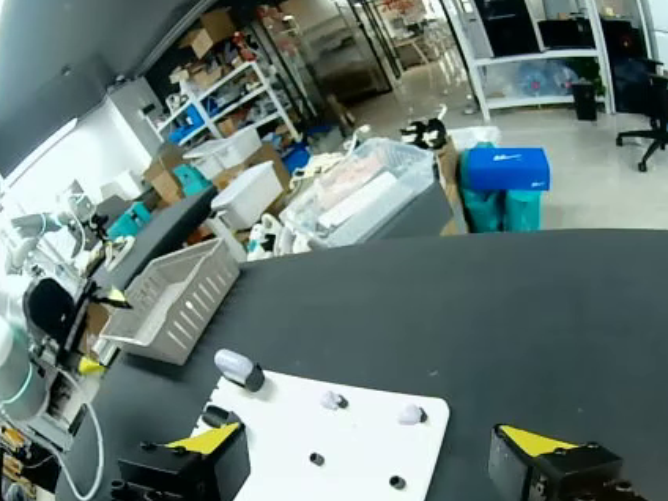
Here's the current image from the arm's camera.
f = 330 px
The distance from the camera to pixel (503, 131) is 2368 millimetres.
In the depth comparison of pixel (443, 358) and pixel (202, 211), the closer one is pixel (443, 358).
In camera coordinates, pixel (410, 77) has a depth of 4530 millimetres.
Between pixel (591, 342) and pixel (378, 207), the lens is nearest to pixel (591, 342).
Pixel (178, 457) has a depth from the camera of 64 millimetres.
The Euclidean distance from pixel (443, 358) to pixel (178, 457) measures 271 millimetres.
